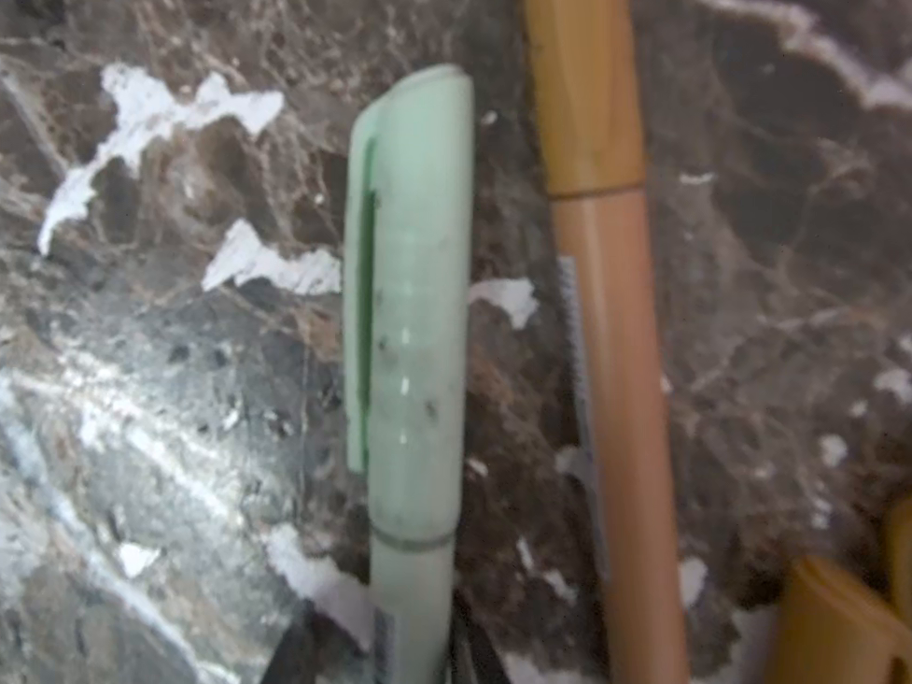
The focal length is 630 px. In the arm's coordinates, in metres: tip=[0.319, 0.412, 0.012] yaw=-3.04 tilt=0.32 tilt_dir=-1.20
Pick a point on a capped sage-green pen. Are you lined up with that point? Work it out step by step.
Capped sage-green pen: at (410, 366)
Where the gripper would land: (379, 608)
Gap right in the picture ≈ 0.004 m
Gap up in the picture ≈ 0.040 m
Picture right, in the arm's axes = (cos(yaw), sin(yaw)) = (cos(-3.04), sin(-3.04)) = (-0.995, -0.101)
Picture up, in the arm's axes = (-sin(yaw), cos(yaw)) = (0.101, -0.995)
Move = gap right * picture right + gap up * picture up = 0.004 * (-0.995, -0.101) + 0.040 * (0.101, -0.995) = (0.000, -0.040) m
Target = tip + move = (0.319, 0.412) + (0.000, -0.040) = (0.319, 0.372) m
Distance to move = sqrt(0.000^2 + (-0.040)^2) = 0.040 m
Lined up (within 0.02 m)? 0.040 >= 0.02, so no
